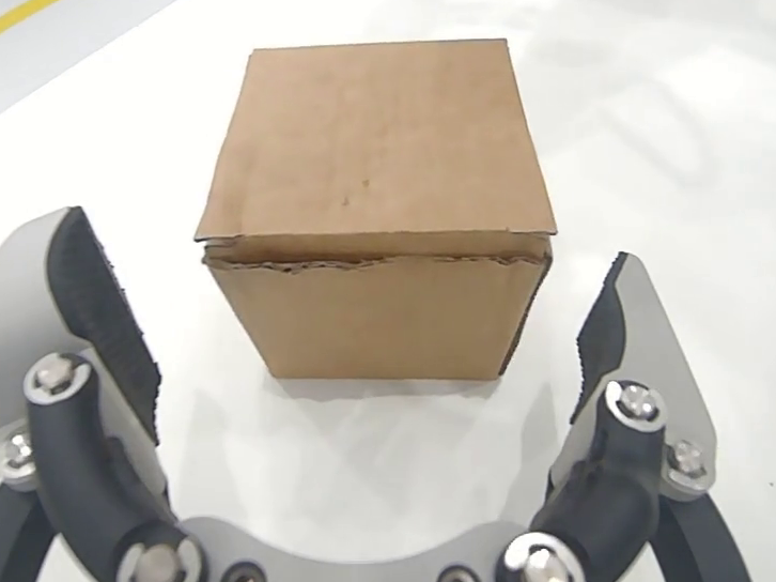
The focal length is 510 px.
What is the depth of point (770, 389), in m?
0.165
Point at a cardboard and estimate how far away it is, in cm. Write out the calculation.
Position in the image: (375, 227)
Edges: (205, 210), (551, 210)
Size in pixels = 551 - 205 = 346 px
Physical size ≈ 7.8 cm
Depth = focal length * physical size / size in pixels = 510 * 7.8 / 346 = 11.5 cm
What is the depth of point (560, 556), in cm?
5.7
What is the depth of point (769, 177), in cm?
21.6
